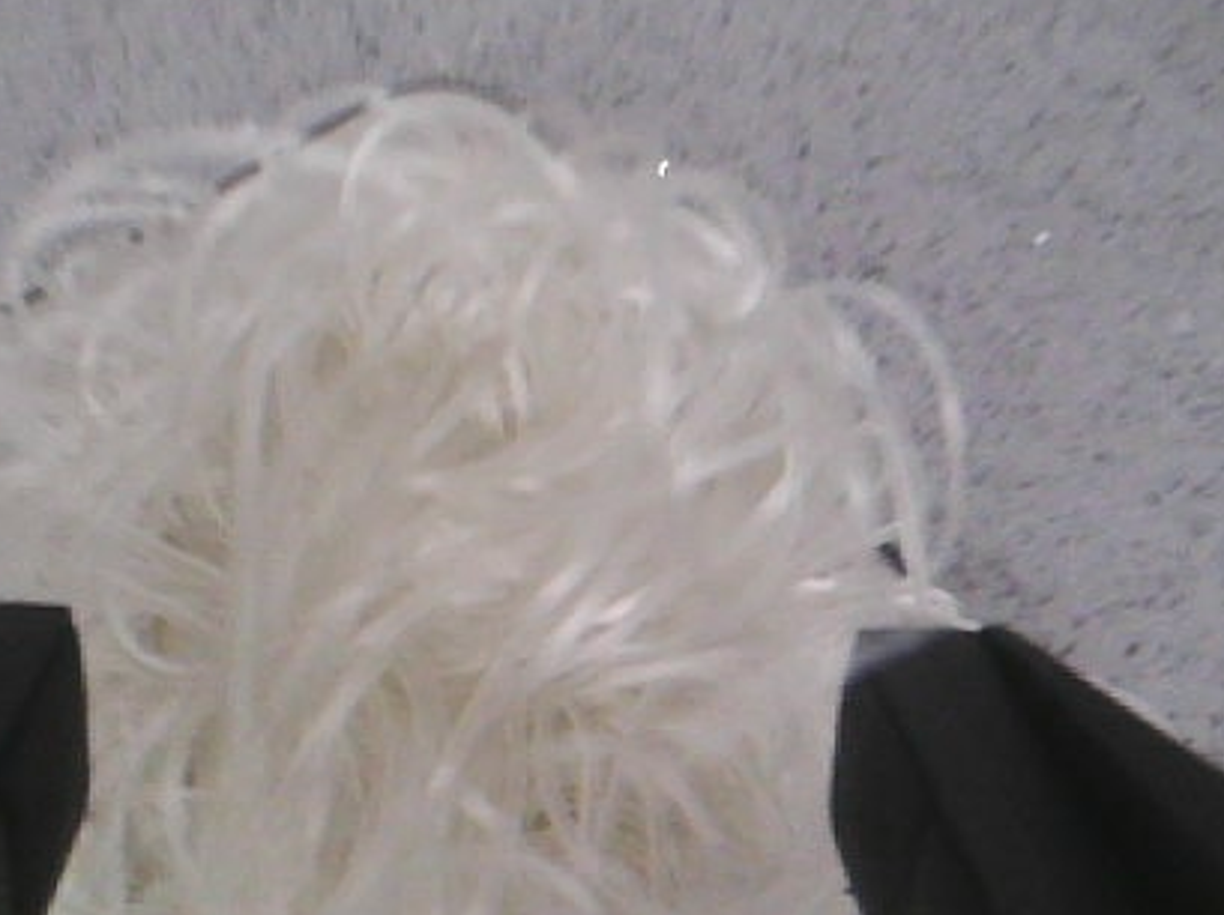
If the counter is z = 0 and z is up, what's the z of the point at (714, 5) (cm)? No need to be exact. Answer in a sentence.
Its height is 0 cm.
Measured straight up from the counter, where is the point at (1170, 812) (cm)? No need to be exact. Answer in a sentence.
Its height is 17 cm.
